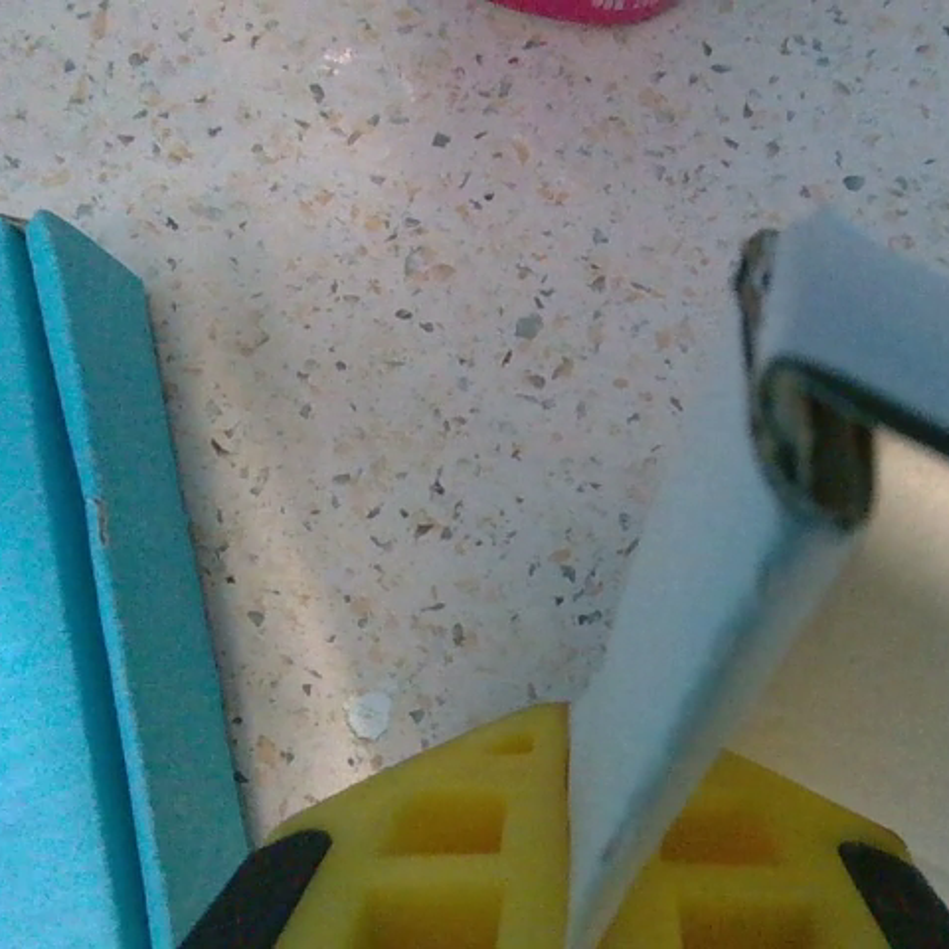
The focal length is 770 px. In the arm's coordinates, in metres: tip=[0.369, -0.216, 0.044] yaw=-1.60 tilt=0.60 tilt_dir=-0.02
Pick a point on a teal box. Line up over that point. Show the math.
Teal box: pixel (89, 819)
Spot straight below the gripper: (584, 708)
Offset right in the picture ≈ -0.065 m
Offset up in the picture ≈ -0.010 m
Picture right, in the arm's axes = (cos(yaw), sin(yaw)) = (cos(-1.60), sin(-1.60)) = (-0.029, -1.000)
Picture up, in the arm's axes = (-sin(yaw), cos(yaw)) = (1.000, -0.029)
Move = offset right × picture right + offset up × picture up = -0.065 × (-0.029, -1.000) + (-0.010) × (1.000, -0.029) = (-0.008, 0.065) m
Target = tip + move = (0.369, -0.216) + (-0.008, 0.065) = (0.361, -0.151) m
Distance to move = √((-0.008)² + 0.065²) = 0.065 m
Already lined up (within 0.02 m)? 0.065 ≥ 0.02, so no
